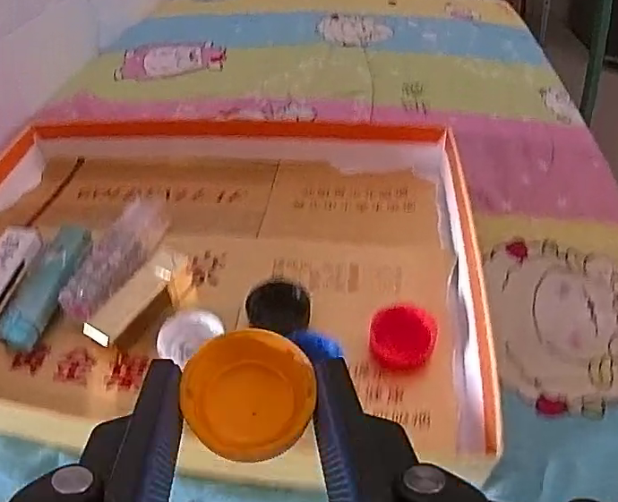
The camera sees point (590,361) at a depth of 9.6in.
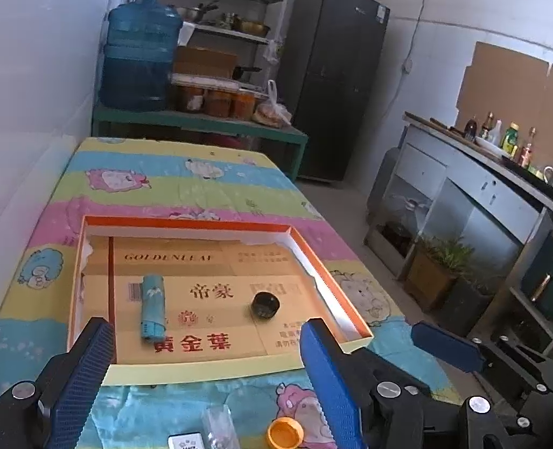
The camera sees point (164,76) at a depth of 41.8in.
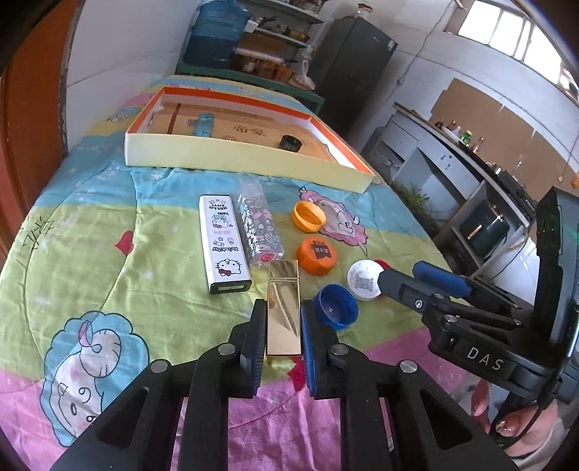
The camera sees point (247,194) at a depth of 6.6in.
